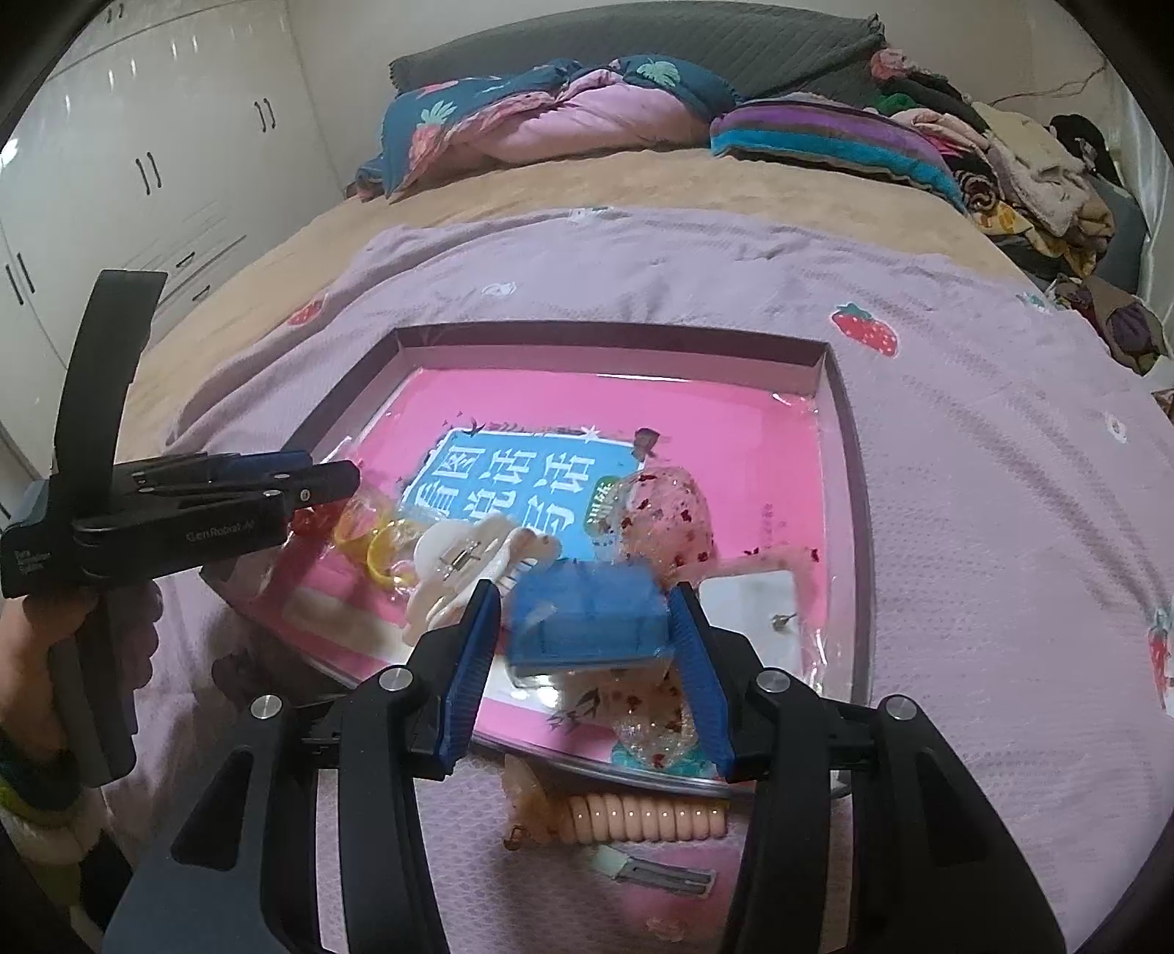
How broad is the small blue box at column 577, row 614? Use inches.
1.5
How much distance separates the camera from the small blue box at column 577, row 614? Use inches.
4.1
